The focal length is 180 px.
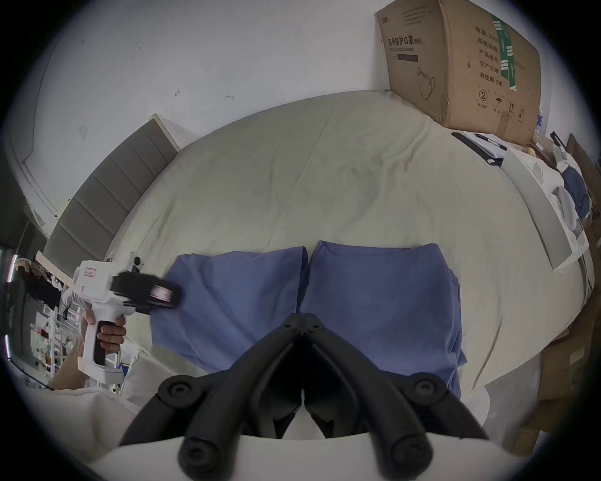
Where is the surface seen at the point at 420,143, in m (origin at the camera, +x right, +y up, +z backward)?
(0.283, 0.230, -0.318)

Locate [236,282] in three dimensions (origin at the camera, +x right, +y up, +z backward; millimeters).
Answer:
(-87, -57, -228)

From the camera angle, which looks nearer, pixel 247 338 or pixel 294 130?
pixel 247 338

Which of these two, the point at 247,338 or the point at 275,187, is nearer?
the point at 247,338

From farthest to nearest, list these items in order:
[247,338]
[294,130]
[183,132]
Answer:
[183,132]
[294,130]
[247,338]

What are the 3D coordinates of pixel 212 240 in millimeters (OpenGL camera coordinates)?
(-165, 0, -309)

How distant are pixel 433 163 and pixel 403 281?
0.279 meters

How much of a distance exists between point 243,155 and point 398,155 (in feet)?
1.416

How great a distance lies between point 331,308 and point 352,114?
601mm

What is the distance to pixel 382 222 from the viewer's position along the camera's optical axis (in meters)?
0.234

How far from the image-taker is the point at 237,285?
225 millimetres

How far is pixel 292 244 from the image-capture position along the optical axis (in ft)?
0.835

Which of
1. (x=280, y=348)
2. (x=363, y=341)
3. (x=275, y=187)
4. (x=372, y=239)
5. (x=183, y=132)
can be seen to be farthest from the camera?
(x=183, y=132)

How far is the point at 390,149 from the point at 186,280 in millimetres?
471

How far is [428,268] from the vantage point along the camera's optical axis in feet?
0.511

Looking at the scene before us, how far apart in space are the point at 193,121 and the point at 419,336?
4.830 feet

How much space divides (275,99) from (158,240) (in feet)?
3.163

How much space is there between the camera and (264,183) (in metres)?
0.363

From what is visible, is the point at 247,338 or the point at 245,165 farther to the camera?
the point at 245,165

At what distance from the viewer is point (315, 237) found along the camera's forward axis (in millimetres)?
250

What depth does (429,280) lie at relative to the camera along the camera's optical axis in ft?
0.487

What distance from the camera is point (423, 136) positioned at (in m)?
0.332

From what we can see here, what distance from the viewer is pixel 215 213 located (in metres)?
0.356
